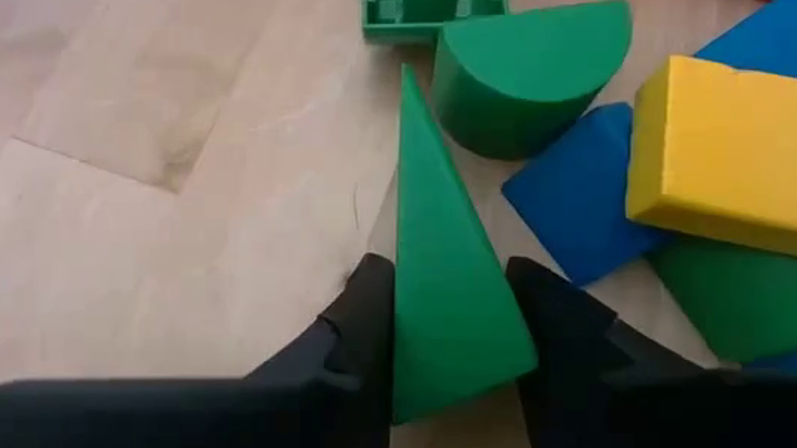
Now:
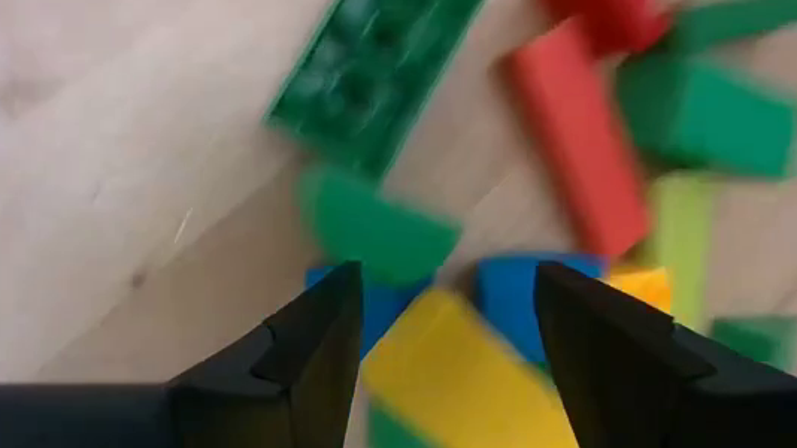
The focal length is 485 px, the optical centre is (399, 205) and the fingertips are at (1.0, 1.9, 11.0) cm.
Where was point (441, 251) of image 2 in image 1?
[624, 22]
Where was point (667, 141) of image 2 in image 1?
out of view
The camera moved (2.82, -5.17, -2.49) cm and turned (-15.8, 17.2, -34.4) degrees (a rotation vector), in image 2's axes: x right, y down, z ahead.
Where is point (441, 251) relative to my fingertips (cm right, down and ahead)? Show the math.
Match in image 1: (624, 22)
Lens distortion: small
Corrected for the turn = (624, 22) rotated by (15.8, -17.2, 34.4) degrees = (584, 15)
Disparity in y = 15 - 251 = -236 px
Pixels from centre = 15 - 205 = -190 px
Depth = (focal length * move down - pixels from centre * move ahead) / disparity = (485 * (-5.17) - (-190) * (-2.49)) / (-236) = (-2507.45 - 473.1) / (-236) = -2980.55 / (-236) = 12.6 cm
Right of the camera = (x - centre x) * depth / focal length = (441 - 399) * 12.6 / 485 = 1.1 cm
Down from the camera = (y - centre y) * depth / focal length = (251 - 205) * 12.6 / 485 = 1.2 cm
Offset = (right, down, depth) - fingertips = (1.1, 1.2, 12.6) - (1.0, 1.9, 11.0) = (0.1, -0.7, 1.6) cm
Is that point where the fingertips would close? no
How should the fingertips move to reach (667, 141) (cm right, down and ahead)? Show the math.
Match in image 1: out of view, so can't triangulate
Estimated depth ~ 14.6 cm
Right of the camera = (x - centre x) * depth / focal length = (667 - 399) * 14.6 / 485 = 8.1 cm
Down from the camera = (y - centre y) * depth / focal length = (141 - 205) * 14.6 / 485 = -1.9 cm
Offset = (right, down, depth) - fingertips = (8.1, -1.9, 14.6) - (1.0, 1.9, 11.0) = (7.1, -3.8, 3.6) cm
Is that point where the fingertips would close? no
